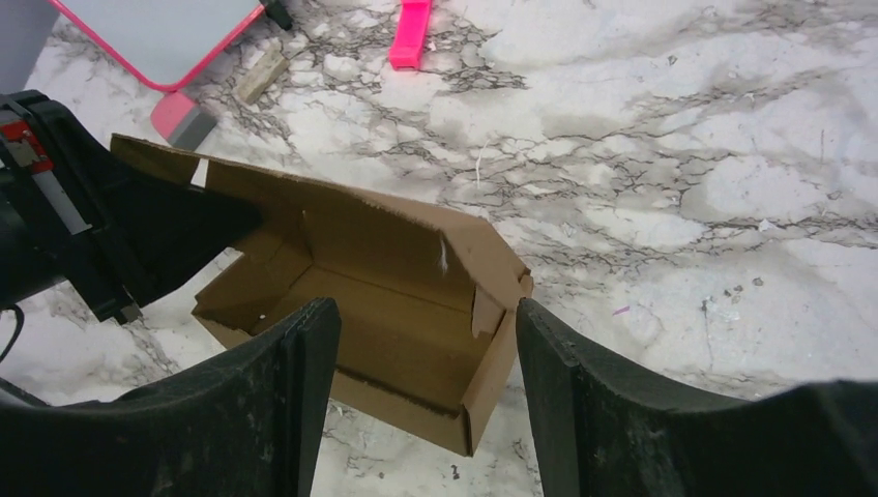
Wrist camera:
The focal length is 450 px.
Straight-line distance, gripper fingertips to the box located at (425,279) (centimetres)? 14.4 centimetres.
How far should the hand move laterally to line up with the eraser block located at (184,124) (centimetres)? 22.3 centimetres to the left.
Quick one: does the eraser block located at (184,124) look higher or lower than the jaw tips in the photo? Higher.
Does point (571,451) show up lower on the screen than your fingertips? Yes.
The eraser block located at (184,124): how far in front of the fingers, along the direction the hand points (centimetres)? 26.0 centimetres.
